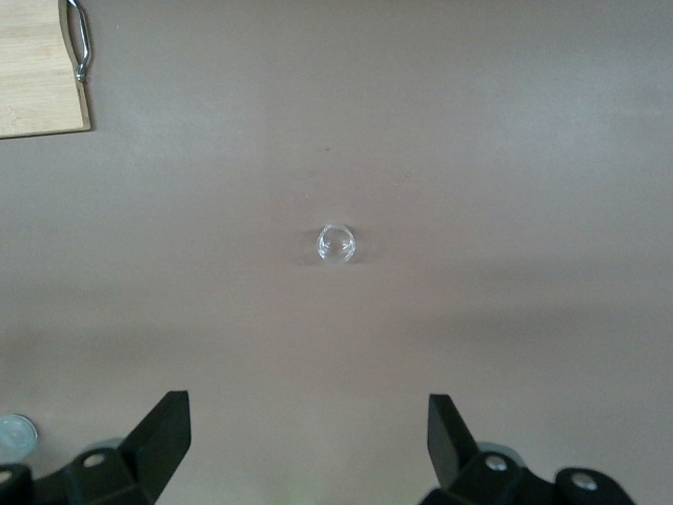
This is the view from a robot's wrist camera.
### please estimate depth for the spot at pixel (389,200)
564 millimetres

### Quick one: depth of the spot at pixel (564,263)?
579 millimetres

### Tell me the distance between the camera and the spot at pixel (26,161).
558 millimetres

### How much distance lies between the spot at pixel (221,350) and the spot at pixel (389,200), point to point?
332 millimetres

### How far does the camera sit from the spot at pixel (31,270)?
587 millimetres

